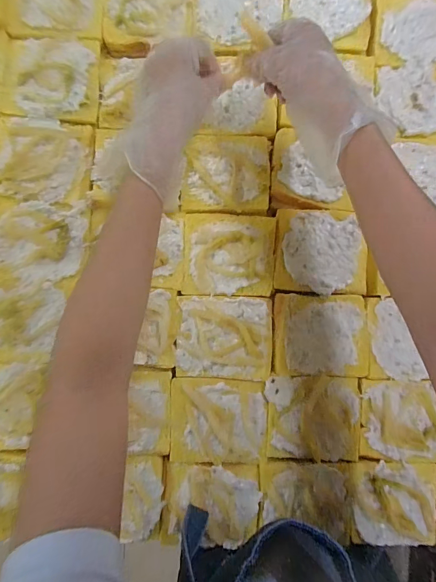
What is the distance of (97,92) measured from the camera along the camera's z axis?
0.38 meters

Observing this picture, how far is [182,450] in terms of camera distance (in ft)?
1.22

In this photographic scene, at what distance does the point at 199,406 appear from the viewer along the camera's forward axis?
1.210 ft

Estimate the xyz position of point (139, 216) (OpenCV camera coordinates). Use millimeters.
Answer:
(-58, -54, 255)

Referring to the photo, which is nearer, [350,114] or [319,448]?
[350,114]

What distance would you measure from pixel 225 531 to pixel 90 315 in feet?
0.93

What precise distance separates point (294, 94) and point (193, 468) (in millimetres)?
372

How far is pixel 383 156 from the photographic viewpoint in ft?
0.81

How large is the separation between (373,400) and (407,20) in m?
0.43

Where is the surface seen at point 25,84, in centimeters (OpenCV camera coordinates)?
(-20.4, -21.8, 36.7)

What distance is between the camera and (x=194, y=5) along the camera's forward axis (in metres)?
0.39

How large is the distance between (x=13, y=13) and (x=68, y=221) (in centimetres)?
23.0

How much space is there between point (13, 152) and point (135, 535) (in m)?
0.42

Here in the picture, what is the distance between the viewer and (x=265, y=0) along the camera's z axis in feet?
1.28

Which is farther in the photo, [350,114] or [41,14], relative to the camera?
[41,14]

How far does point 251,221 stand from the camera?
1.265ft

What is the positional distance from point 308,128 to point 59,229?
0.872 ft

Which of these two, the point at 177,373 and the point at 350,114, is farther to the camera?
the point at 177,373

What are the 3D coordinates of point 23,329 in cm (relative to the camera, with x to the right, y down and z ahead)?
(-20.2, 4.0, 35.9)

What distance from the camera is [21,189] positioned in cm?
36.9

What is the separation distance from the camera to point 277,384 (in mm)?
374
